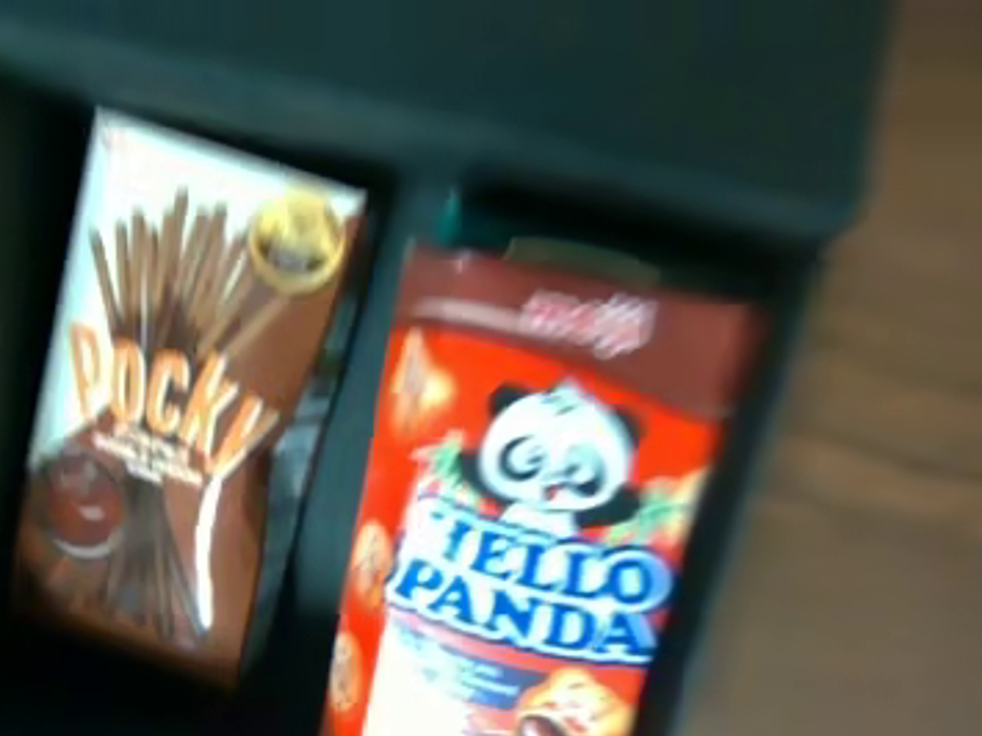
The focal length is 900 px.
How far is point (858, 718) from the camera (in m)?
0.287
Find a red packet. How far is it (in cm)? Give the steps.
Pixel: (562, 377)
Opposite edges: (355, 535), (668, 604)
Size in pixels = √((668 - 355)² + (604 - 535)²) = 321 px
True size ≈ 7.2 cm
Depth = focal length · true size / size in pixels = 900 · 7.2 / 321 = 20.2 cm
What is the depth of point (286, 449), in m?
0.253
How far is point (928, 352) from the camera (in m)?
0.259
